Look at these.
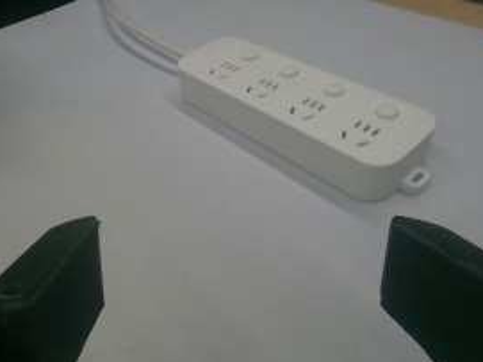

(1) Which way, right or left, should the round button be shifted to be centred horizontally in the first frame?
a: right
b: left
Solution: b
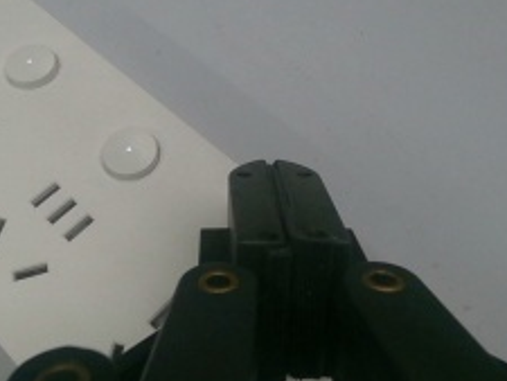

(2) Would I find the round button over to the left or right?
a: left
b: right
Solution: a
